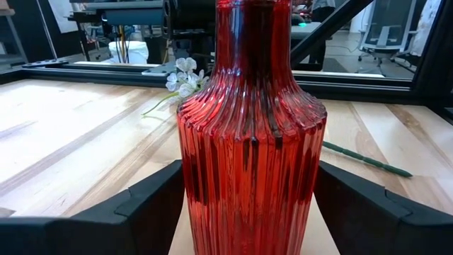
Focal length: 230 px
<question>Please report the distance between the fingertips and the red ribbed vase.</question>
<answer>4.4 centimetres</answer>
